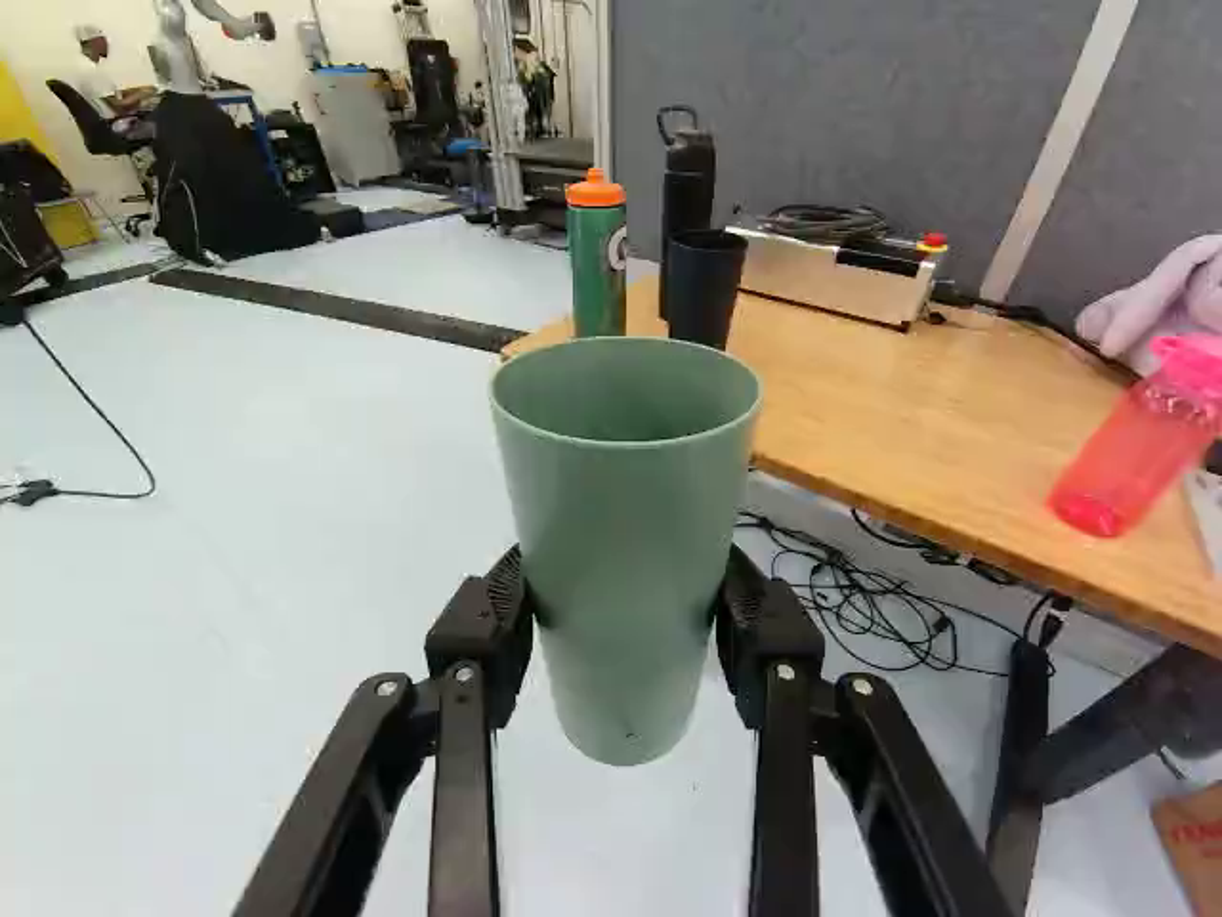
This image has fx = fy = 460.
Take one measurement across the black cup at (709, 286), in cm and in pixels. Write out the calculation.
True size ≈ 7.8 cm
Edge pixels: (668, 278), (735, 292)
Size in the image = √((735 - 668)² + (292 - 278)²) = 68 px
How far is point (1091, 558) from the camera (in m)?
0.374
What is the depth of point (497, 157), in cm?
316.9
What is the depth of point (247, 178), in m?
3.131
